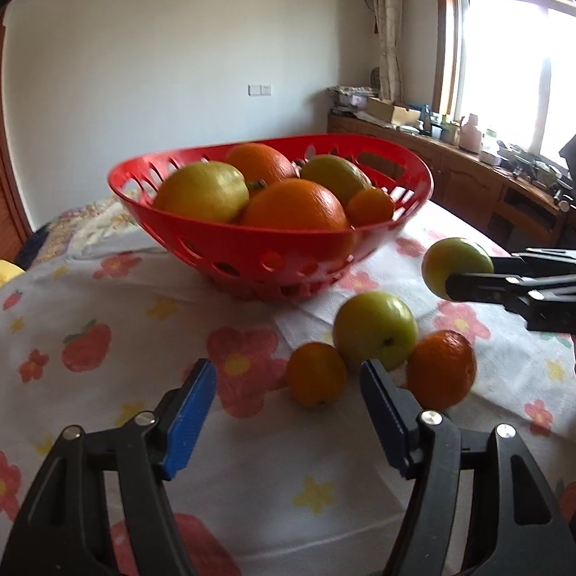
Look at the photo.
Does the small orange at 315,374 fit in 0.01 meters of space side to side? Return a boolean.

False

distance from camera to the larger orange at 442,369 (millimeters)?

Depth: 122 millimeters.

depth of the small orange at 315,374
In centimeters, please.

Roughly 13.0 centimeters.

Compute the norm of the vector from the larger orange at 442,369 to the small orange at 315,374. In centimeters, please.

Around 6.7 centimeters.

